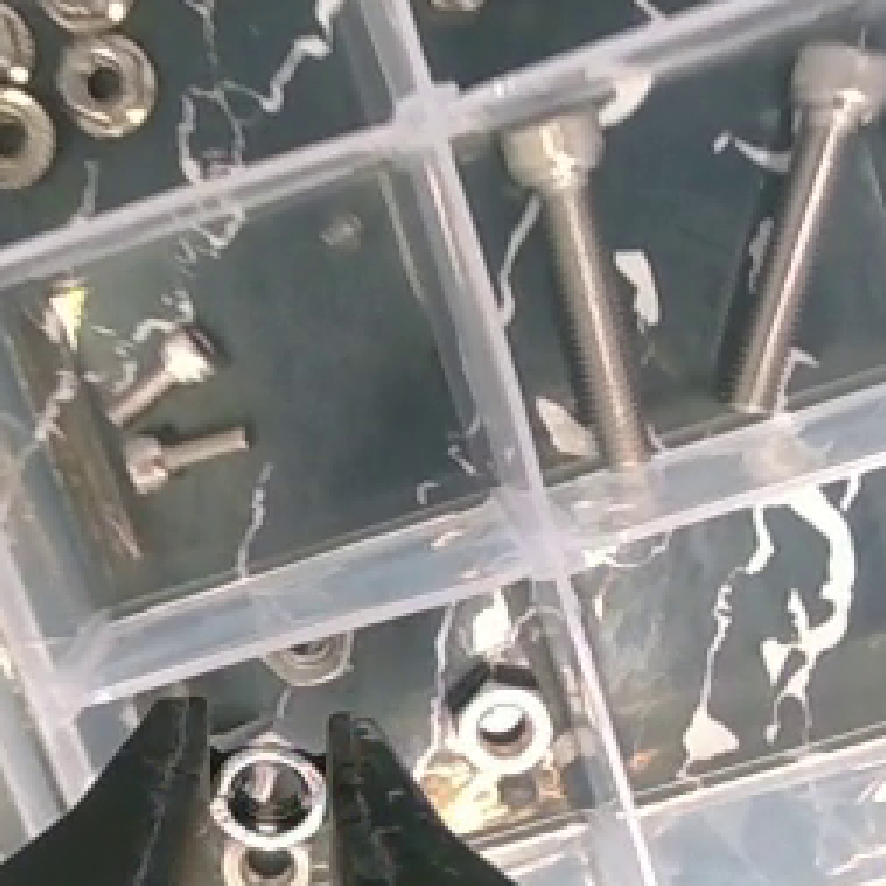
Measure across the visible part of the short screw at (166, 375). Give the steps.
True span ≈ 1.8 cm
Edges: (117, 425), (206, 336)
Span in pixels = sqrt((206 - 117)^2 + (425 - 336)^2) = 126 px
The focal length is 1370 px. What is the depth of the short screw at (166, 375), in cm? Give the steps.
Distance = focal length * true span / span in pixels = 1370 * 1.8 / 126 = 19.6 cm
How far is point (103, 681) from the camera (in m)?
0.172
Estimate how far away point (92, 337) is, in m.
0.194
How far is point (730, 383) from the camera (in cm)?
19.1
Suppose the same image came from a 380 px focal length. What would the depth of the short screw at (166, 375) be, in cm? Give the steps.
Distance = focal length * true span / span in pixels = 380 * 1.8 / 126 = 5.4 cm
